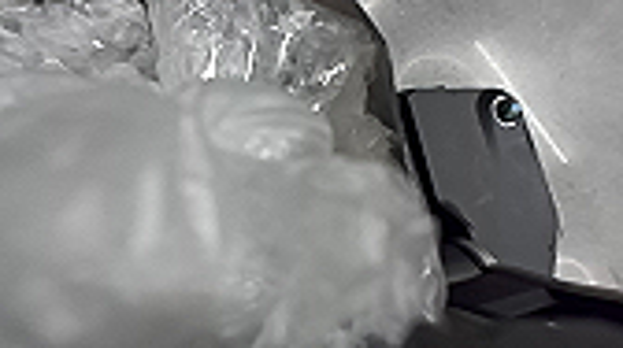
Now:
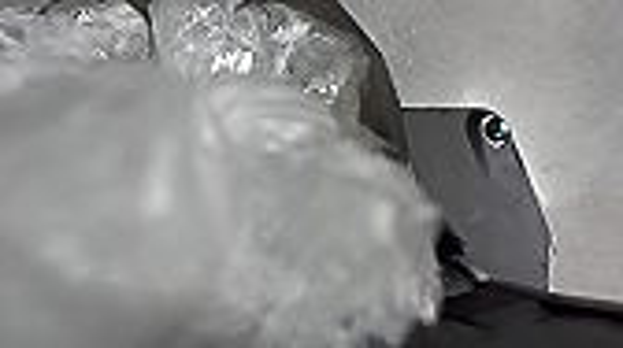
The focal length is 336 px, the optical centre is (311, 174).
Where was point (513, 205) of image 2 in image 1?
[522, 187]
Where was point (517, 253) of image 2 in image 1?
[524, 235]
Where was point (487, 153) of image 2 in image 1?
[498, 135]
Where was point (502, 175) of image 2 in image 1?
[512, 157]
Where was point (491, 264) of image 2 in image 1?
[498, 247]
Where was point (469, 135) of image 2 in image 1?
[479, 116]
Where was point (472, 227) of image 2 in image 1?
[480, 210]
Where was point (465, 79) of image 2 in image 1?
[475, 56]
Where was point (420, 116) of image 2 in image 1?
[429, 96]
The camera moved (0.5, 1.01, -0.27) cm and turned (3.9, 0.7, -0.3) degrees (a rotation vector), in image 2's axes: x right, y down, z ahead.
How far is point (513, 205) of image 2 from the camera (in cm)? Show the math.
Match in image 1: (522, 187)
Lens distortion: small
Corrected for the turn = (522, 187) rotated by (-3.9, -0.7, 0.3) degrees = (517, 211)
Shift in y = 211 − 205 = 6 px, too small to triangulate
Depth ≈ 57.4 cm
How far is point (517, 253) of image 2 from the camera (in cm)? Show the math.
Match in image 1: (524, 235)
Lens distortion: small
Corrected for the turn = (524, 235) rotated by (-3.9, -0.7, 0.3) degrees = (521, 260)
Shift in y = 260 − 253 = 7 px, too small to triangulate
Depth ≈ 55.5 cm
